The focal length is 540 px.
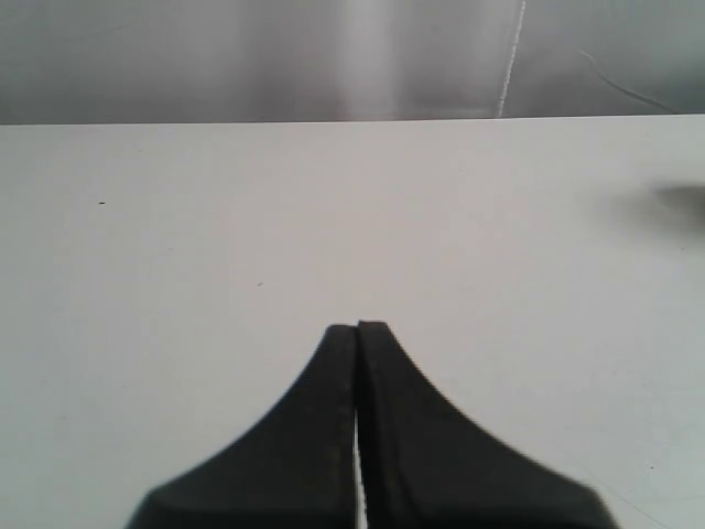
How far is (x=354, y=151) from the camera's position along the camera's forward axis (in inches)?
22.33

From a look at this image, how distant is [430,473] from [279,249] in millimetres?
385

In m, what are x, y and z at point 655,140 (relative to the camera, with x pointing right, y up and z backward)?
(0.330, 0.107, -0.591)

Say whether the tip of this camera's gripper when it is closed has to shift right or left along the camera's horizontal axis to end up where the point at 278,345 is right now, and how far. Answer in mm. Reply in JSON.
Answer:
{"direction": "left", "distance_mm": 50}

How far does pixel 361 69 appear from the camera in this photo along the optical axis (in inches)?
24.73

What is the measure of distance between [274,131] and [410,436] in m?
0.557

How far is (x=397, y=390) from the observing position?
3.37 inches

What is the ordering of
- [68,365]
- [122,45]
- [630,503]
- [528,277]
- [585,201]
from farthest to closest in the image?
[122,45] → [585,201] → [528,277] → [68,365] → [630,503]

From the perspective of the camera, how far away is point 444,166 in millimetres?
542

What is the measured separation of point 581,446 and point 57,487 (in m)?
0.287

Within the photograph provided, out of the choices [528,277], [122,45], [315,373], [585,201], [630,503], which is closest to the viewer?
[315,373]

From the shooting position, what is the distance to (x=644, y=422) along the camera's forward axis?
1.067 feet

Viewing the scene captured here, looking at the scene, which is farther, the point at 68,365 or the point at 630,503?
the point at 68,365

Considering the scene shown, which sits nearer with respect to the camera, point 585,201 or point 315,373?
point 315,373

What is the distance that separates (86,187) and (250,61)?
0.752 ft

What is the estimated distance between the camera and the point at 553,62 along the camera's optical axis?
0.646 metres

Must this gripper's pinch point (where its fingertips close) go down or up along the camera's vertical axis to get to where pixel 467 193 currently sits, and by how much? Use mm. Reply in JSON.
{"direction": "up", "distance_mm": 75}

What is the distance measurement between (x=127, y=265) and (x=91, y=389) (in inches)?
4.56

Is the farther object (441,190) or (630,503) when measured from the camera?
(441,190)

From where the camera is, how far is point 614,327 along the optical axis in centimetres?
37.8

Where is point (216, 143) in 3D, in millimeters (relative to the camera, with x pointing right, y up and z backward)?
(-142, 102, -577)

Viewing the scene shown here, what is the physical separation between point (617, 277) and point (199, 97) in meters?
0.485

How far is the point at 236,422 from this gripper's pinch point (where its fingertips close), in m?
0.220

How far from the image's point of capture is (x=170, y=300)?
39.6cm

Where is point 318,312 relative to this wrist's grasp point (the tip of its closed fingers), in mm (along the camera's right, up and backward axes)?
(-24, -20, -265)

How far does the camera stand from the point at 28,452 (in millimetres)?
307

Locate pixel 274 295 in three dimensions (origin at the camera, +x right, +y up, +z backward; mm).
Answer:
(-55, -41, -397)
